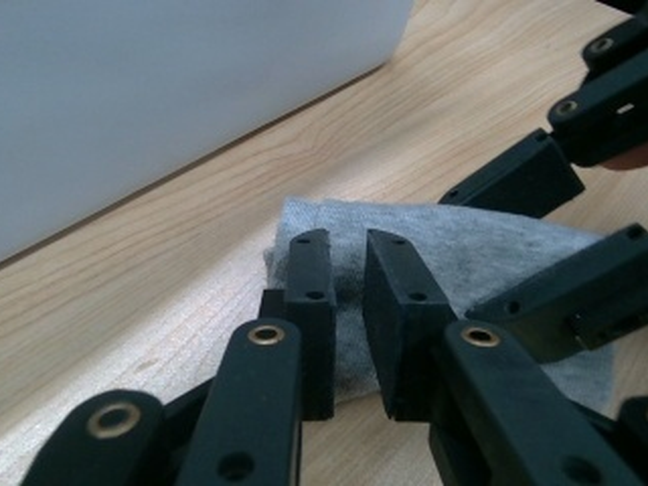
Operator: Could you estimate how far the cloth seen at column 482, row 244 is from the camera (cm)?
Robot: ~9.9 cm
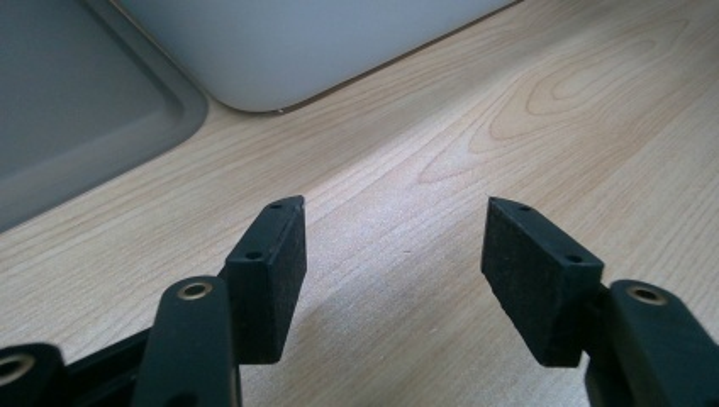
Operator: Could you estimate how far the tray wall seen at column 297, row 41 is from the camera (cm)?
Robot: ~14.4 cm
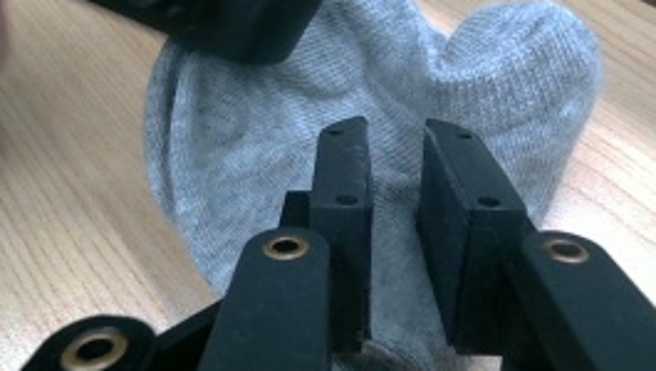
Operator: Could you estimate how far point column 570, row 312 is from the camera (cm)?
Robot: ~5.3 cm
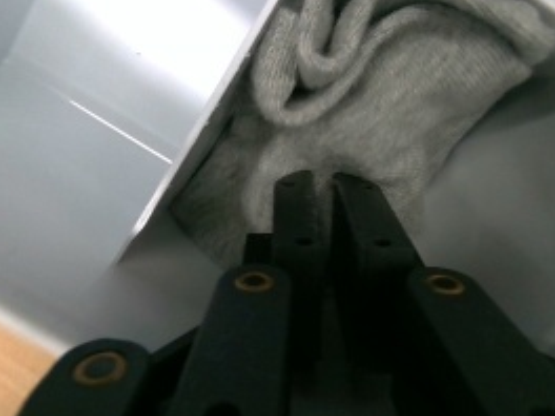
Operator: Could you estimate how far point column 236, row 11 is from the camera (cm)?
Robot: ~12.2 cm
